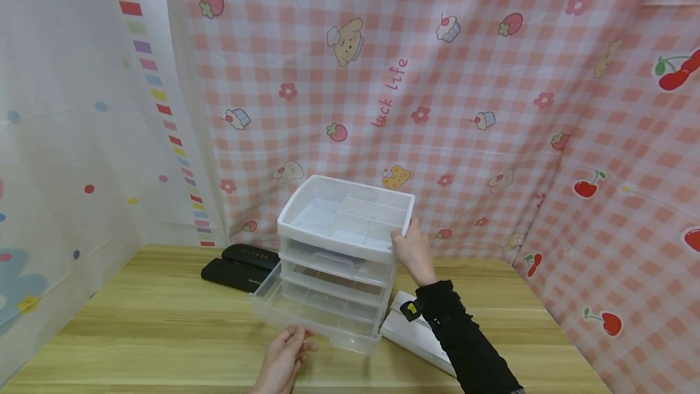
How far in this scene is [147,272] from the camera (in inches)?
25.02

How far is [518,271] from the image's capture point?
75.3 cm

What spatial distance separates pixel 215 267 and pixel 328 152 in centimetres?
39.7

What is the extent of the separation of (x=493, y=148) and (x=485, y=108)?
0.096m

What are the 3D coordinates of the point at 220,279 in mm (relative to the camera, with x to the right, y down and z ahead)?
(-303, 211, 628)

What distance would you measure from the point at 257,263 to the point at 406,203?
392mm

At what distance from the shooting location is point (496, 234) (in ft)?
2.422

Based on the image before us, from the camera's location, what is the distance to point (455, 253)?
779mm

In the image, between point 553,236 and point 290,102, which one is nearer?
point 290,102

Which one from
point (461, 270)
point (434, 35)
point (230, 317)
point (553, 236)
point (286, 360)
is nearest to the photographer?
point (286, 360)

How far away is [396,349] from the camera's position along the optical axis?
0.519 metres

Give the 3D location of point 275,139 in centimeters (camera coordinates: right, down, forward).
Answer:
(-15.1, -12.6, 53.8)

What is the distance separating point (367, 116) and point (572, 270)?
1.865 ft

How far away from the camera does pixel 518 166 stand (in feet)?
2.058

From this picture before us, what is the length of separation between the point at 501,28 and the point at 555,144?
29.4 cm

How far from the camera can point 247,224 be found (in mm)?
695

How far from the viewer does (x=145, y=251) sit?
2.254 ft

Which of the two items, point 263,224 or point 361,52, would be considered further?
point 263,224

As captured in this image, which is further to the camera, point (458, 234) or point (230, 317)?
point (458, 234)

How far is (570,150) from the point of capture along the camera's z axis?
0.590 metres

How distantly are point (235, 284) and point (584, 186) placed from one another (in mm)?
805

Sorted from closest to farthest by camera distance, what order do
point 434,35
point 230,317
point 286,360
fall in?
point 286,360
point 434,35
point 230,317

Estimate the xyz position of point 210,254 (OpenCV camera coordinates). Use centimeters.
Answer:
(-35.9, 16.1, 69.1)
